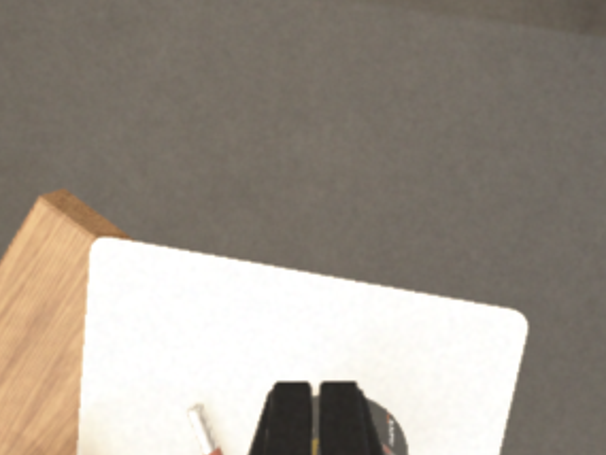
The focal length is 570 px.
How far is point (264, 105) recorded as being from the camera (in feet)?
3.44

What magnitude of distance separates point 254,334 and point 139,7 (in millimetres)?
894

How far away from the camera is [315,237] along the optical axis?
3.588 feet

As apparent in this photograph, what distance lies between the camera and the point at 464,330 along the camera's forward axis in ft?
1.01

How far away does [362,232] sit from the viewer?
1.08 m

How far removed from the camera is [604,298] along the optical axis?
104.1cm

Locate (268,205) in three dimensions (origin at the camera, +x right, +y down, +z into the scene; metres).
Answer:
(-0.064, -0.044, 1.092)

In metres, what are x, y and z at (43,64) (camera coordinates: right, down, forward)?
(-0.500, -0.315, 1.092)

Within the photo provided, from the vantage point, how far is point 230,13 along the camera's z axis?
3.334 ft

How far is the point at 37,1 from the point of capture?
1.06 metres

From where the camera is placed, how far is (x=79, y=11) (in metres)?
1.06

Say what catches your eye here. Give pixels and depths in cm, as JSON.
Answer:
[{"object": "battery", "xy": [207, 441], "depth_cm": 33.7}]
